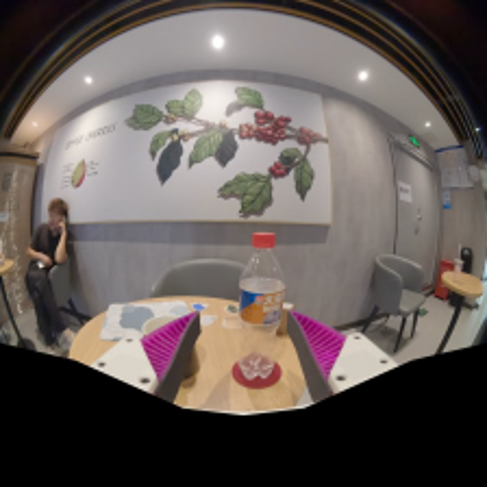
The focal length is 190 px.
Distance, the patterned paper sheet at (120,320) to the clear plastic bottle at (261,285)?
around 16.8 in

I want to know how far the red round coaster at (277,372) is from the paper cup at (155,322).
around 9.2 in

